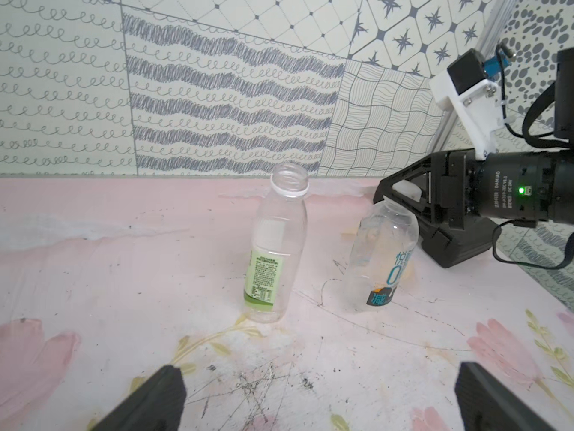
In camera coordinates, the spot at (200, 398) has a depth of 31.2 cm.
The Euclidean distance from the spot at (200, 398) to the spot at (443, 10) measures 83.6 cm.
Between the spot at (443, 10) and the spot at (293, 363), the lens is nearest to the spot at (293, 363).
